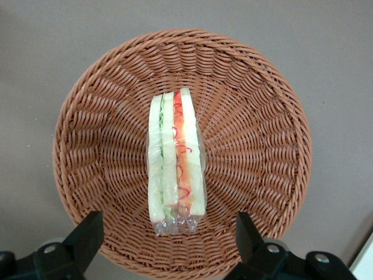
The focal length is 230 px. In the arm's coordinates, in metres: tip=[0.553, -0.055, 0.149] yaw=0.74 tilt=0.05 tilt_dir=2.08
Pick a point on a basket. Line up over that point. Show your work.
Basket: pixel (250, 110)
Where the gripper would land: (172, 204)
Error right in the picture ≈ 0.096 m
Error up in the picture ≈ 0.077 m
Picture right, in the arm's axes = (cos(yaw), sin(yaw)) = (cos(0.74), sin(0.74)) = (0.738, 0.674)
Picture up, in the arm's axes = (-sin(yaw), cos(yaw)) = (-0.674, 0.738)
Move = error right × picture right + error up × picture up = 0.096 × (0.738, 0.674) + 0.077 × (-0.674, 0.738) = (0.019, 0.122) m
Goal = tip + move = (0.553, -0.055) + (0.019, 0.122) = (0.572, 0.067) m
Distance to move = √(0.019² + 0.122²) = 0.123 m
Already lined up (within 0.02 m)? 0.123 ≥ 0.02, so no
